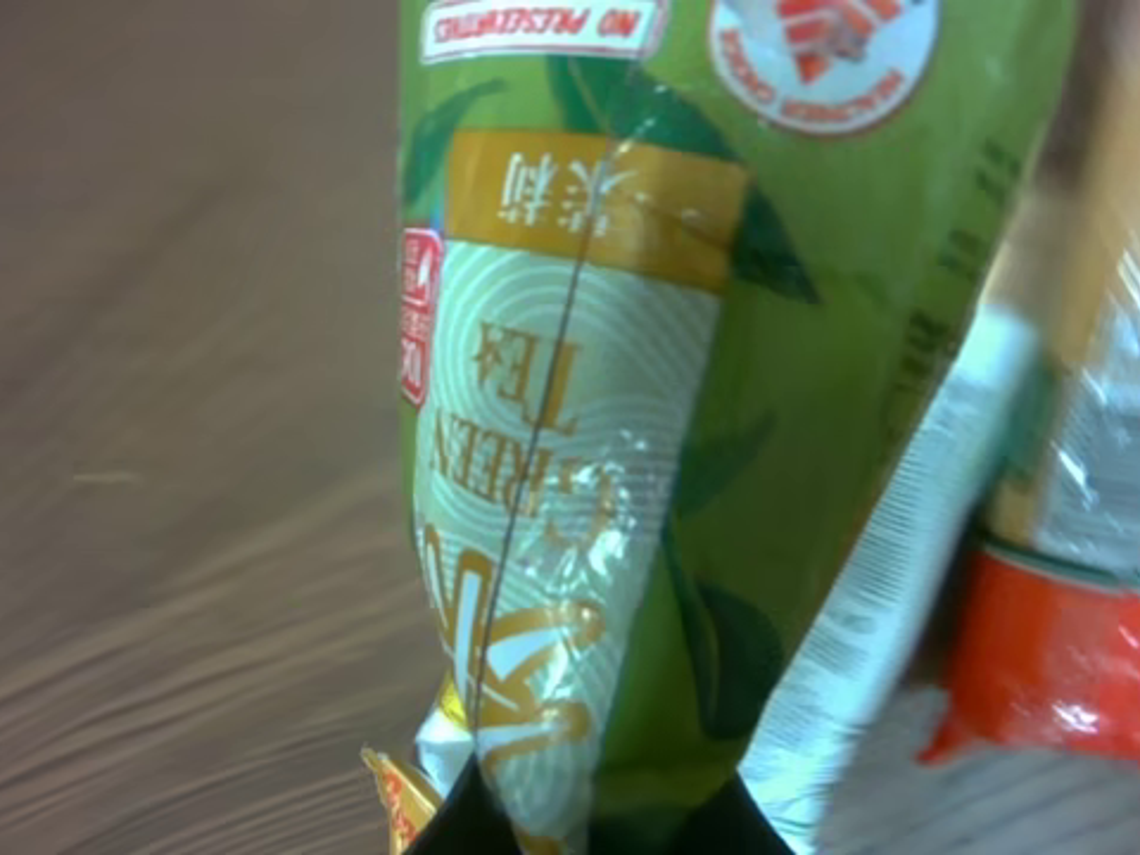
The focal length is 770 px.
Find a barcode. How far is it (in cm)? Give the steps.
Location: (1119, 452)
Opposite edges: (1093, 564), (1134, 388)
Apparent span = sqrt((1134 - 1093)^2 + (564 - 388)^2) = 181 px
Actual span ≈ 4.3 cm
Distance from the camera = focal length * actual span / apparent span = 770 * 4.3 / 181 = 18.3 cm
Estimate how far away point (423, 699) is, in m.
0.270
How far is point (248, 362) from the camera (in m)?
0.269
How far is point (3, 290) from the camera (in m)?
0.285
